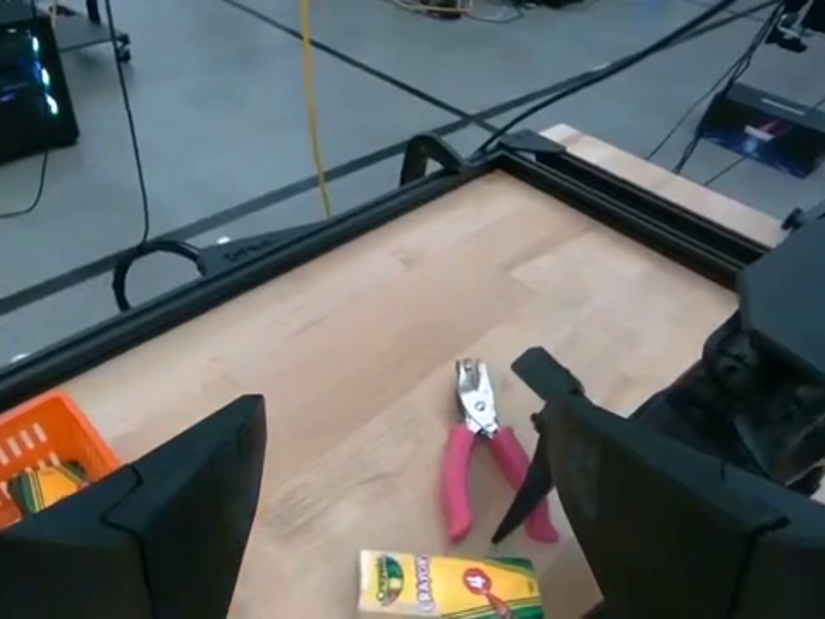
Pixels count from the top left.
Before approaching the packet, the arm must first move 1.6 inches to the right and 6.9 inches down.
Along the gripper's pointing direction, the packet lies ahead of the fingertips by 5.1 inches.
